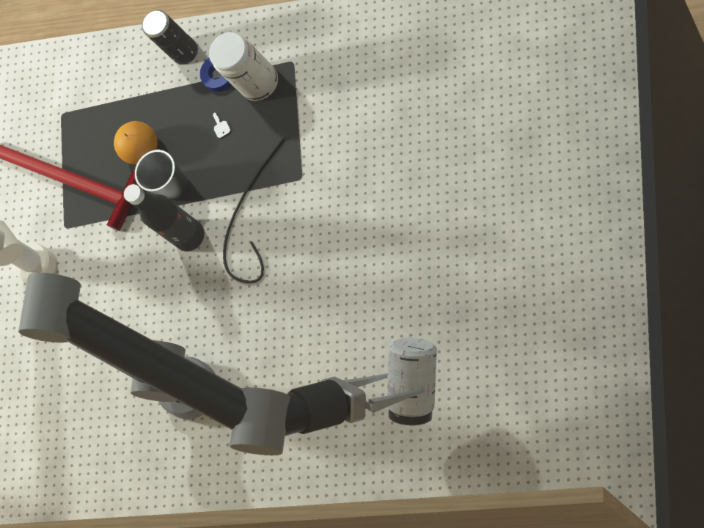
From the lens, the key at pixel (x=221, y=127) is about 351 cm away.
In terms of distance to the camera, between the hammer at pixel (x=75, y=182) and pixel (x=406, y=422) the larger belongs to the hammer at pixel (x=75, y=182).
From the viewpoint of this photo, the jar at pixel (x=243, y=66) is 338 cm away.
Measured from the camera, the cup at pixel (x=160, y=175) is 351 cm away.
